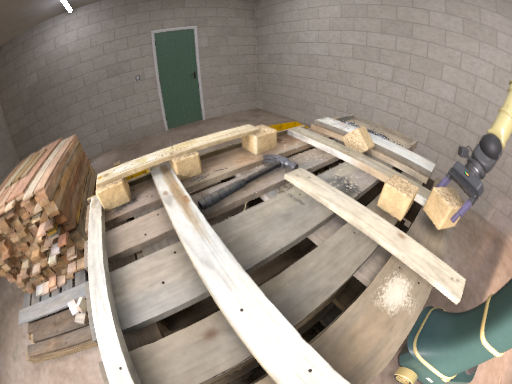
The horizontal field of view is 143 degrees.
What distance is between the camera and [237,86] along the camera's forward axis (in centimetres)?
416.8

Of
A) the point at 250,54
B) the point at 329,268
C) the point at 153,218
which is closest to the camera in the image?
the point at 329,268

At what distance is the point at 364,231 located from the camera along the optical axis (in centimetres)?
43.5

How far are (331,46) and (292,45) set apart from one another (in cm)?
89.1

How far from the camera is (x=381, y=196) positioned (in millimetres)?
488

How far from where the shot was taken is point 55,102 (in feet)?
6.810

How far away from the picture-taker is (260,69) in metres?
4.101

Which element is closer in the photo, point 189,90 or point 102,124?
point 102,124

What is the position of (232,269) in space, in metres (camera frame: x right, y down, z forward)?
(-0.042, 0.137, 0.343)

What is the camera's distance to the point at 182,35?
2.897 m

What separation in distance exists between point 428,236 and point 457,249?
67.73 inches

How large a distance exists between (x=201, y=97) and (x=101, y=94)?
2.032m

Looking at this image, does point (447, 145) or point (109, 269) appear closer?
point (109, 269)

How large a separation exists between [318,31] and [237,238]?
3620 mm

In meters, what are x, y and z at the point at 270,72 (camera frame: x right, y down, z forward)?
(0.313, -2.580, 3.895)

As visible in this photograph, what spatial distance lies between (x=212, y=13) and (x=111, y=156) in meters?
3.380

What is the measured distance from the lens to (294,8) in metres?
2.603

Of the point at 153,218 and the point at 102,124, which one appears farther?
the point at 102,124

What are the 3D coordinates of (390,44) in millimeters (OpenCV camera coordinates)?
(1766, -1937, 1775)

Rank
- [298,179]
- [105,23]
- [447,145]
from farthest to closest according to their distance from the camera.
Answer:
[105,23] > [447,145] > [298,179]

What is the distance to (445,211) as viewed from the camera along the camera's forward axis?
353 millimetres

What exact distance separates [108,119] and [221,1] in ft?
10.620

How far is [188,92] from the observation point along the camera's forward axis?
11.879 feet
